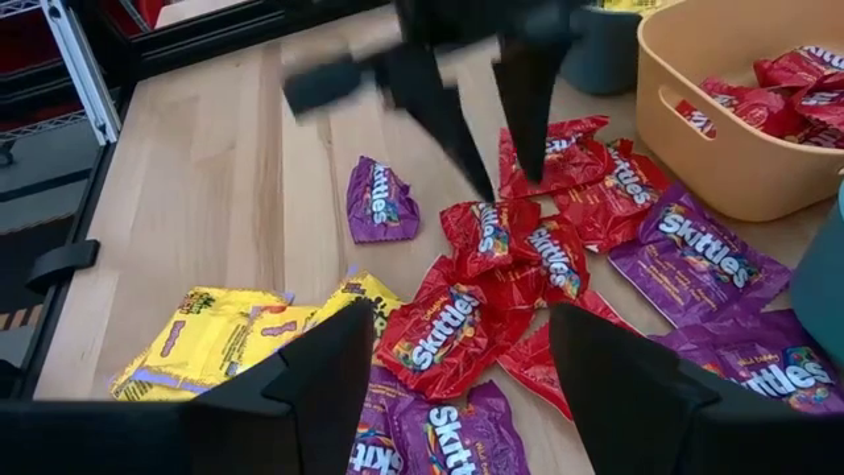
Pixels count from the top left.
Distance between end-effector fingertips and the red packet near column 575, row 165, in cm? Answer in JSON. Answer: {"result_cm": 22}
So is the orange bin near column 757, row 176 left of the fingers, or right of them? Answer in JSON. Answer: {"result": "right"}
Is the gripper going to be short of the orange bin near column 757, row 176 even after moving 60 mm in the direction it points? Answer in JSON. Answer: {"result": true}
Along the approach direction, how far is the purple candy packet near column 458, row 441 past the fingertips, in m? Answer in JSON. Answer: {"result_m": 0.07}
